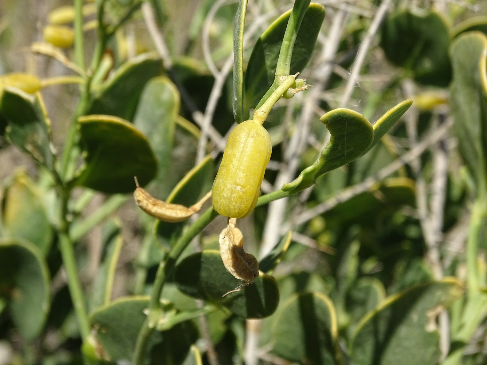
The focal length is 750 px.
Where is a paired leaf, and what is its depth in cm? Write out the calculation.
Location: (346, 142)
Opposite edges: (283, 189), (409, 99)
Apparent size = sqrt((409 - 283)^2 + (189 - 99)^2) = 155 px
Real size ≈ 3.3 cm
Distance from the camera = focal length * real size / apparent size = 750 * 3.3 / 155 = 16.0 cm
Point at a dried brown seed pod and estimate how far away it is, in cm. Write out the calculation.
Location: (237, 254)
Opposite edges: (228, 220), (249, 283)
Apparent size = sqrt((249 - 228)^2 + (283 - 220)^2) = 66 px
Real size ≈ 1.5 cm
Distance from the camera = focal length * real size / apparent size = 750 * 1.5 / 66 = 17.0 cm
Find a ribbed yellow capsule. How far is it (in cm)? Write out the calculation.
Location: (241, 170)
Opposite edges: (229, 216), (256, 122)
Apparent size = sqrt((256 - 229)^2 + (216 - 122)^2) = 98 px
Real size ≈ 2.0 cm
Distance from the camera = focal length * real size / apparent size = 750 * 2.0 / 98 = 15.3 cm
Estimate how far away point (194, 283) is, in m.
0.20
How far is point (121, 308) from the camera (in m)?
0.23
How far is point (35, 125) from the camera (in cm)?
23.1
